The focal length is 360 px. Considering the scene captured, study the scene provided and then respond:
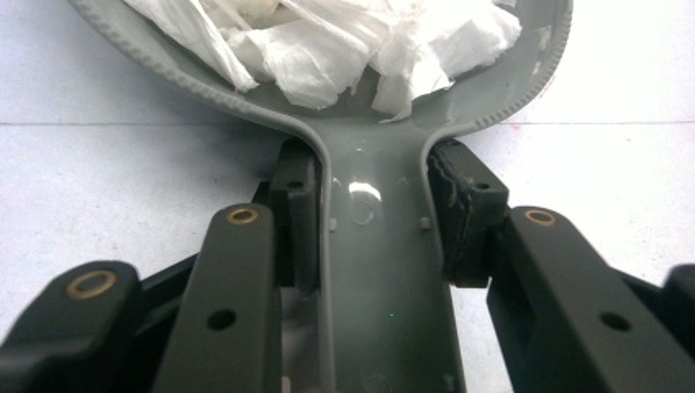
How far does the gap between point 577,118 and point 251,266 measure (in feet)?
0.516

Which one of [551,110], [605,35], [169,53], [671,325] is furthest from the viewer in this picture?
[605,35]

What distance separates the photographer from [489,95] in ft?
0.363

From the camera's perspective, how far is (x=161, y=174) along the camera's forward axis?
0.101 m

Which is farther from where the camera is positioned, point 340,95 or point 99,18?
point 340,95

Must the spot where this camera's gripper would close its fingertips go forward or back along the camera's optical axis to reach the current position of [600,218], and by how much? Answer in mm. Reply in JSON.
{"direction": "forward", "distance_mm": 33}

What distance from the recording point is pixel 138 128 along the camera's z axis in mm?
103

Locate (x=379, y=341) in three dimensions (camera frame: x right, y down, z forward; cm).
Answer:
(0.7, 3.2, 7.7)

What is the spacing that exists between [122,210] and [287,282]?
0.050 m

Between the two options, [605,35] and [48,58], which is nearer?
[48,58]

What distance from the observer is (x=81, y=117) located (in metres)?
0.099

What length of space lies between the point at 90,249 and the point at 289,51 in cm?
7.4

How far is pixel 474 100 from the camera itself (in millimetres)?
111

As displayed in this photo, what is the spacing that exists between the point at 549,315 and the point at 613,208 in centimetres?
11.6

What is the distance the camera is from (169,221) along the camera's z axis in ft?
0.320

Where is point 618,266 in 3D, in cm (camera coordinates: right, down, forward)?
(10.4, 2.7, 13.6)

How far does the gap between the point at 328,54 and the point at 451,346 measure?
8.2cm

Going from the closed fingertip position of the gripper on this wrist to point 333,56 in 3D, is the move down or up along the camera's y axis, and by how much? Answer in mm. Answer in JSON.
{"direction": "up", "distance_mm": 35}

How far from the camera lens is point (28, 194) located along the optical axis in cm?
9.0

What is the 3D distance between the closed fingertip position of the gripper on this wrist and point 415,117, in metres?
0.026

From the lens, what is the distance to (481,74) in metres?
0.117

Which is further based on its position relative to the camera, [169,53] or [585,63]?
[585,63]

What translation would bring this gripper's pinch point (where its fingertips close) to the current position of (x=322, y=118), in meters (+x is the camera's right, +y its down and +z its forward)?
(-0.013, -0.019, 0.001)

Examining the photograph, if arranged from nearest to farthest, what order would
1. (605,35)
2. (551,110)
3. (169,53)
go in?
(169,53) → (551,110) → (605,35)

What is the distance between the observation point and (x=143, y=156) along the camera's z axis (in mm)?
101

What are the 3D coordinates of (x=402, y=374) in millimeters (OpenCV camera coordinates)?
(11, 37, 74)

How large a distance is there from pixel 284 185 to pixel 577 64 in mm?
162
